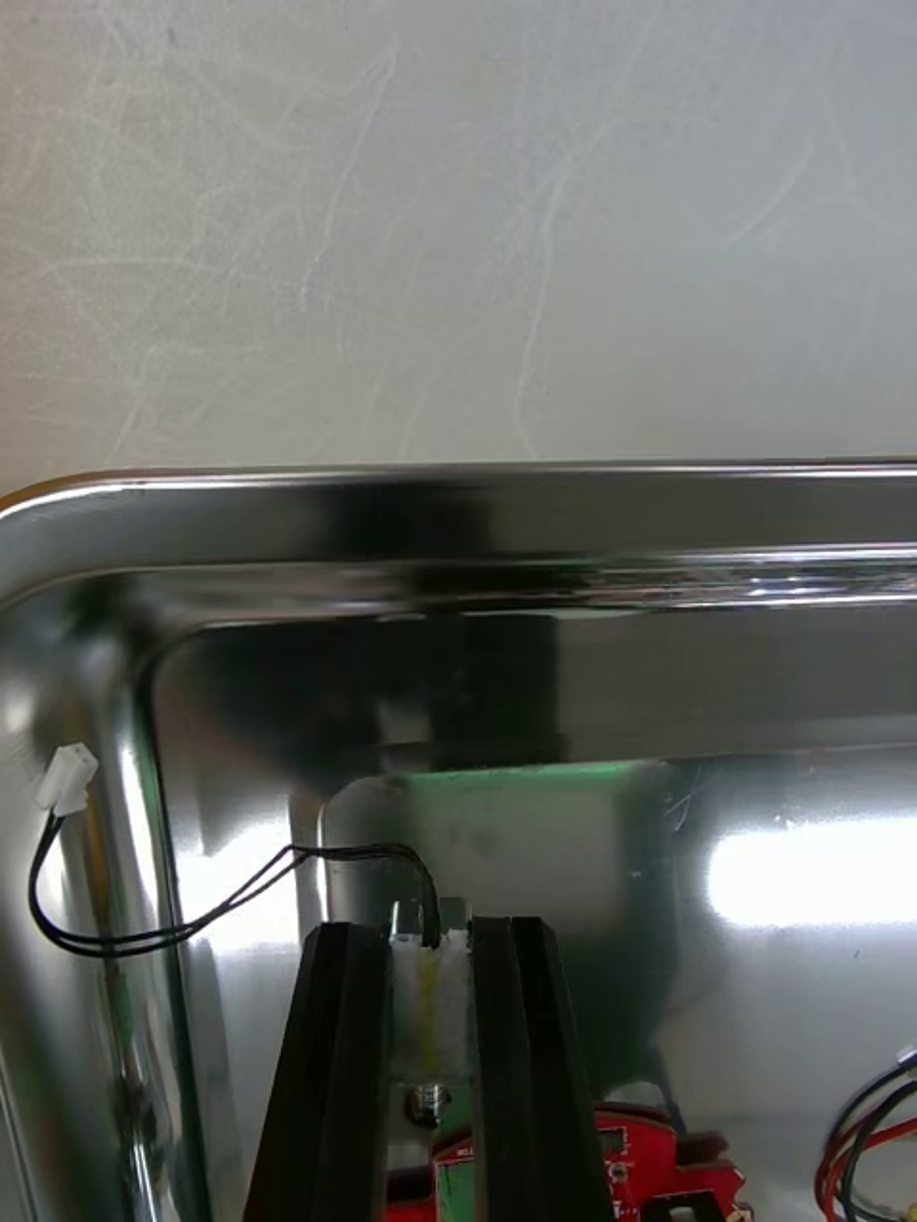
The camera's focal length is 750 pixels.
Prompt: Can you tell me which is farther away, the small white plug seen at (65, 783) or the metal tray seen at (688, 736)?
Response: the metal tray

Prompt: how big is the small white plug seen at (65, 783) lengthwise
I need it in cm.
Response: 1.1 cm

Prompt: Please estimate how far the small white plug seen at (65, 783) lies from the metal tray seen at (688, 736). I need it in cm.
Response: 10.9 cm

